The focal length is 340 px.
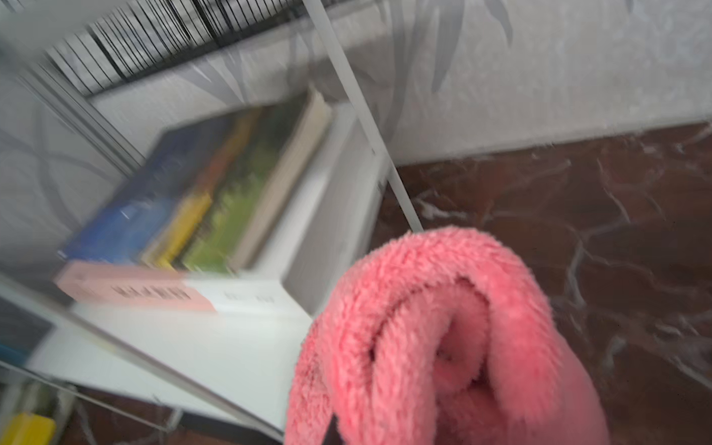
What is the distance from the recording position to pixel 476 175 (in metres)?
0.47

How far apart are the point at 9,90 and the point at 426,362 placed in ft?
3.03

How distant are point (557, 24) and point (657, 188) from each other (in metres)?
0.21

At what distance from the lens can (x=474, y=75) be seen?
1.487 feet

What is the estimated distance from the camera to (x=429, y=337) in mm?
75

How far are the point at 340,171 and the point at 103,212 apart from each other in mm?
218

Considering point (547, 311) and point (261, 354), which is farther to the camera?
point (261, 354)

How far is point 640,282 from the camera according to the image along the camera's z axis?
0.30m

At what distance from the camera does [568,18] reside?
0.37 meters

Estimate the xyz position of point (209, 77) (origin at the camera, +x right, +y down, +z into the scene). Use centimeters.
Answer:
(-25.5, -23.8, 59.7)

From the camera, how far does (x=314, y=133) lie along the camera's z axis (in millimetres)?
255

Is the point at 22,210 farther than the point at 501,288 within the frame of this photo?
Yes

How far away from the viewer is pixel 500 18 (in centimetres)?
39.3

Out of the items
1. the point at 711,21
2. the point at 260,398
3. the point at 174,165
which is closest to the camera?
the point at 260,398

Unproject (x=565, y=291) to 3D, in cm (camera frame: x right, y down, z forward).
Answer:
(20.8, 6.3, 32.8)

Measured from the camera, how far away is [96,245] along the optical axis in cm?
27.5

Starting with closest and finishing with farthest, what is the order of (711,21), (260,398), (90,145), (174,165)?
(260,398)
(174,165)
(711,21)
(90,145)

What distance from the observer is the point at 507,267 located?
3.02 inches

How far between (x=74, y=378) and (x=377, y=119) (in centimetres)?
45.8

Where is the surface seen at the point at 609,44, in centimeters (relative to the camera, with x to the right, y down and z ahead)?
(30.6, -20.0, 37.6)

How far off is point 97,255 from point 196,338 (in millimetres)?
98

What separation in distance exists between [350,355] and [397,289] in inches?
0.66
